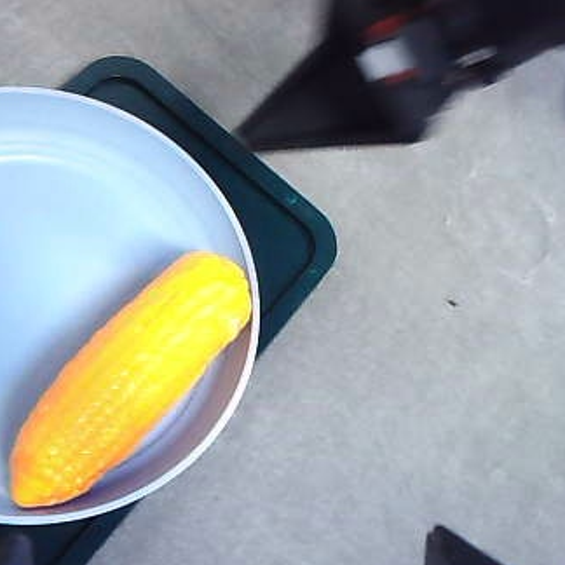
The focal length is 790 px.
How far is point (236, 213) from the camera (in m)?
0.421
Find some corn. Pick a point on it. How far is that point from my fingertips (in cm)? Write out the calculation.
Where the fingertips would meet: at (237, 552), depth ≈ 12.3 cm
Corn: at (142, 361), depth ≈ 33.4 cm
Ahead = object depth - fingertip depth = 33.4 - 12.3 = 21.1 cm
Right of the fingertips ≈ -3.9 cm
Down from the fingertips ≈ -3.0 cm
Straight-line distance = √(ahead² + right² + down²) = √(21.1² + (-3.9)² + (-3.0)²) = 21.7 cm
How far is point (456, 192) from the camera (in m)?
0.461
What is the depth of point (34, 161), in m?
0.397
